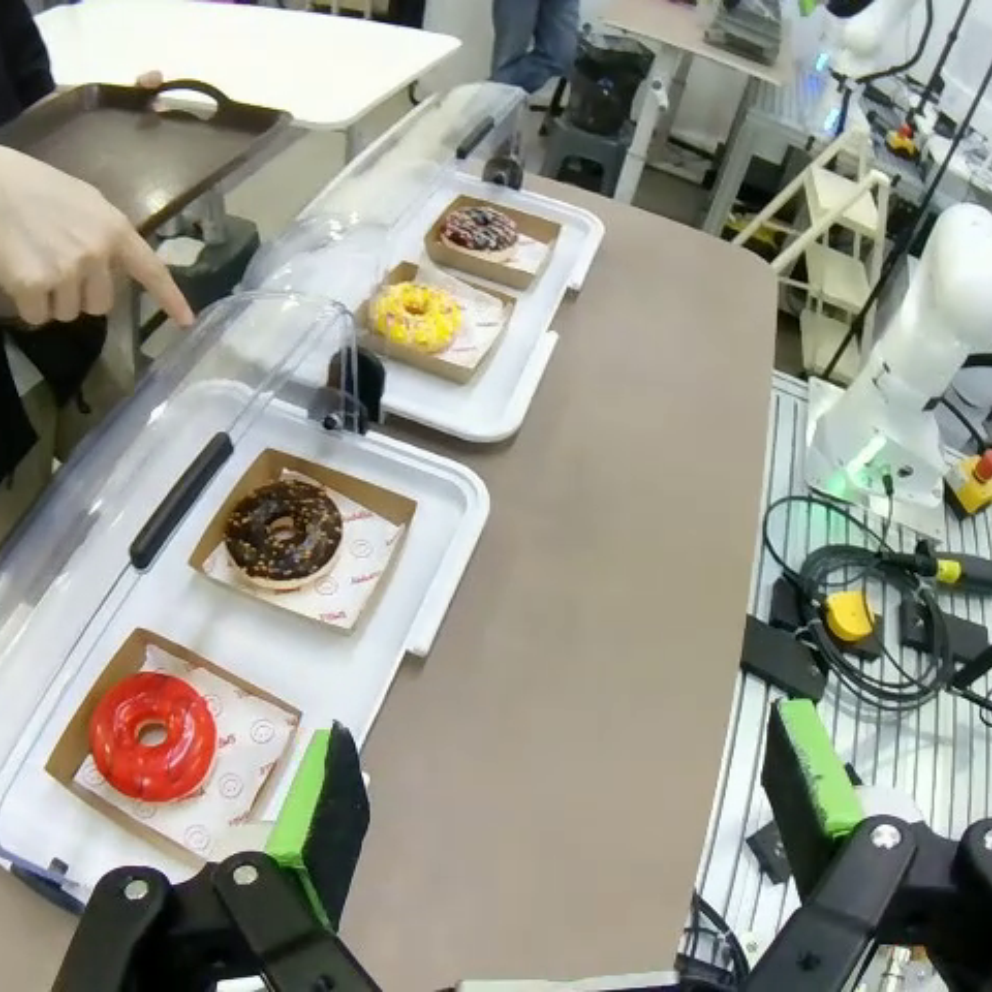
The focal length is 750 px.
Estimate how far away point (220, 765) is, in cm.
47.5
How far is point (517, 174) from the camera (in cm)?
92.6
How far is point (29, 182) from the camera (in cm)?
34.2
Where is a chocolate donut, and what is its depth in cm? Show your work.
Location: (282, 528)
Endpoints: (224, 530), (342, 530)
Apparent size = 342 - 224 = 118 px
Actual size: about 9.5 cm
Depth = focal length * actual size / apparent size = 750 * 9.5 / 118 = 60.4 cm
